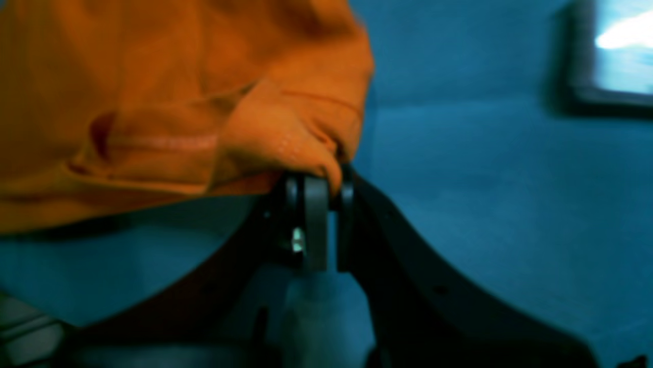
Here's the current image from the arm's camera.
| depth of the spot at (544, 84) | 12.3 centimeters |
| depth of the spot at (92, 94) | 14.9 centimeters |
| depth of the spot at (415, 213) | 14.2 centimeters |
| depth of the spot at (389, 214) | 8.2 centimeters |
| depth of the spot at (366, 332) | 15.1 centimeters |
| depth of the spot at (486, 93) | 12.9 centimeters |
